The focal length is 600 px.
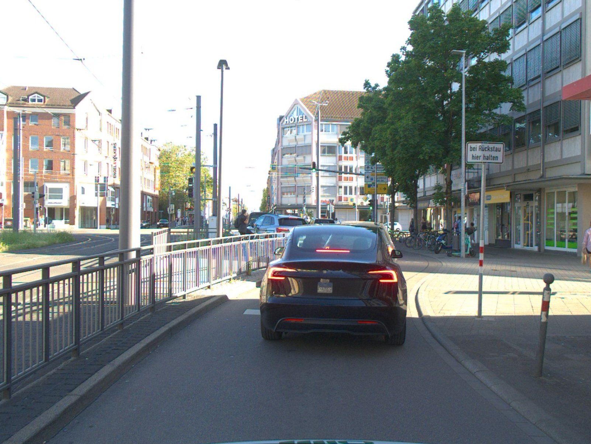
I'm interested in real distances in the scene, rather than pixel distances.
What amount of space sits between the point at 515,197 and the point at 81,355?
30501 millimetres

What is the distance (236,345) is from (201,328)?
1242 mm

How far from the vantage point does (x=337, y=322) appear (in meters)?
6.78

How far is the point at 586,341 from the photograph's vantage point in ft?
24.5

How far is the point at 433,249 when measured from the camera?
102 feet

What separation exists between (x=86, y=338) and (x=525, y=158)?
2944 cm

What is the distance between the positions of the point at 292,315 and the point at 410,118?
74.8 feet

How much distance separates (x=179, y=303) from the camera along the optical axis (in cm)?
978

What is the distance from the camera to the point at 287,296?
272 inches

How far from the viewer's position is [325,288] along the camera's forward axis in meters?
6.71

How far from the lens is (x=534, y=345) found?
7235 millimetres

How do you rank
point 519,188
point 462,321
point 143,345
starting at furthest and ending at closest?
point 519,188 > point 462,321 > point 143,345

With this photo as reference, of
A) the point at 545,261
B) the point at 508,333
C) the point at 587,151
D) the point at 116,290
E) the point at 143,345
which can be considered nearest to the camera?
the point at 143,345

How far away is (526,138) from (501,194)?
3270mm

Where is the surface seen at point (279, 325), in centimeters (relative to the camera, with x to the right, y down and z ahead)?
(-19, 116, 701)

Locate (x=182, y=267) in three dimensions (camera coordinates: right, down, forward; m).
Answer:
(-1.90, 0.73, 10.00)

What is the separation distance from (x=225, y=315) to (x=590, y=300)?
7152 mm

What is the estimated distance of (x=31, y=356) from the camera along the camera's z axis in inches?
193

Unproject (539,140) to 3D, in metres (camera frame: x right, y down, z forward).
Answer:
(12.76, -4.09, 31.24)

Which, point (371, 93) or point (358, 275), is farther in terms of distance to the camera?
point (371, 93)

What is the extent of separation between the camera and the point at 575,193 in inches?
1161

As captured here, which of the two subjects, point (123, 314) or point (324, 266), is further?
point (123, 314)

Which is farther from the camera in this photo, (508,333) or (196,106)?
(196,106)
